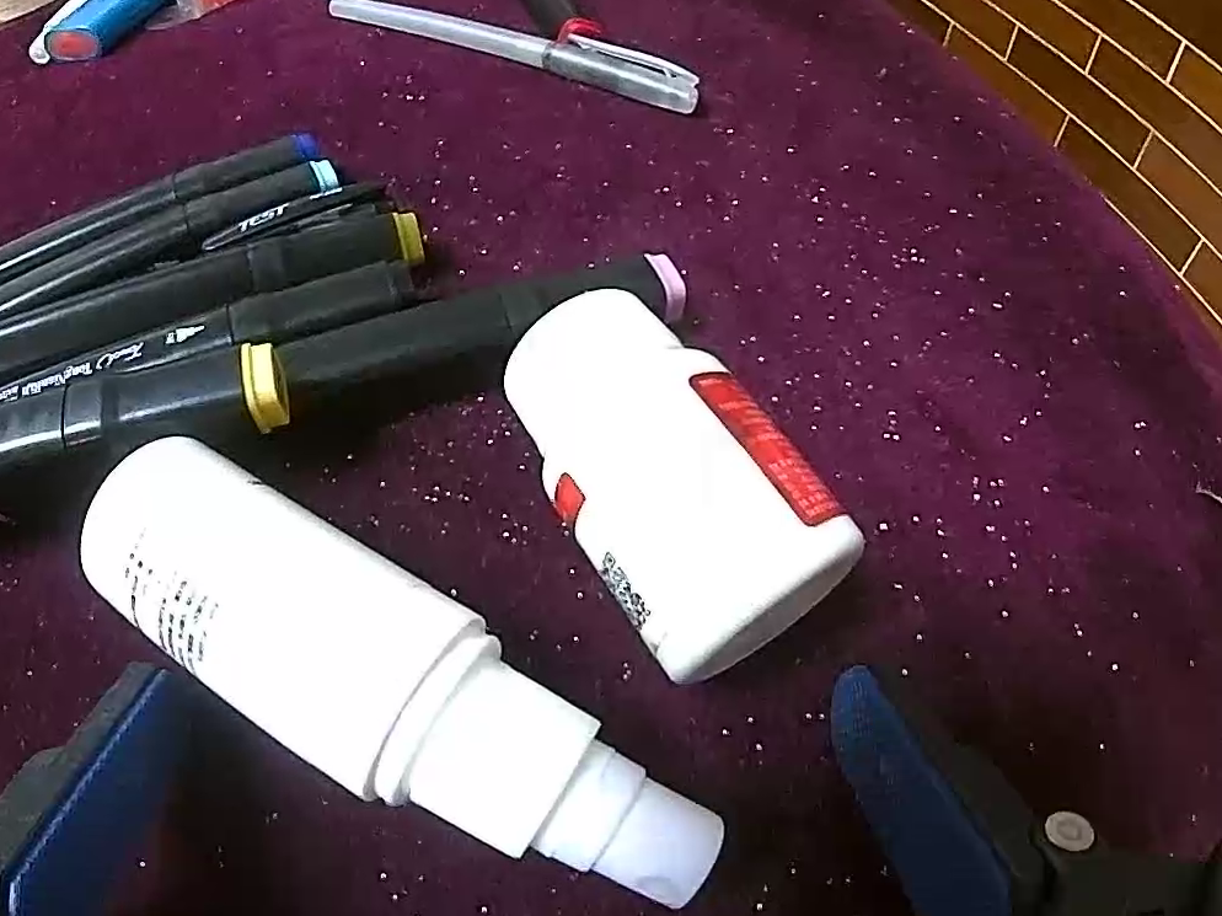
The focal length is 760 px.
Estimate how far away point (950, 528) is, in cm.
12.4
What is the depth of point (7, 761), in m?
0.104
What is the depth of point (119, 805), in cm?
8.1
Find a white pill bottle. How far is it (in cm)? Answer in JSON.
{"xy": [700, 514], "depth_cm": 9.5}
